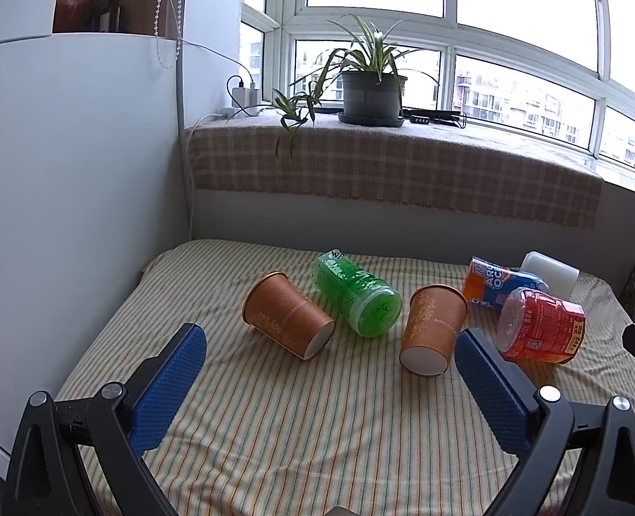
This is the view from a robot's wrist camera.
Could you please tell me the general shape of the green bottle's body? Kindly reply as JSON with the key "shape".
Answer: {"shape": "cylindrical"}
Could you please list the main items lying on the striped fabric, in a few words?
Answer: Two brown paper cups, green bottle, red bottle, blue-and-orange item, white item
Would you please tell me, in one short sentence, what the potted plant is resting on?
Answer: The potted plant is on the cloth-covered windowsill.
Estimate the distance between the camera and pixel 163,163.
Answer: 51.6 centimetres
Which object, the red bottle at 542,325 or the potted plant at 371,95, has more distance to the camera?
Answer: The potted plant
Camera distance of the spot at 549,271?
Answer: 34.7 centimetres
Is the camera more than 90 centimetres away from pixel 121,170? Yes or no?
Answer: No
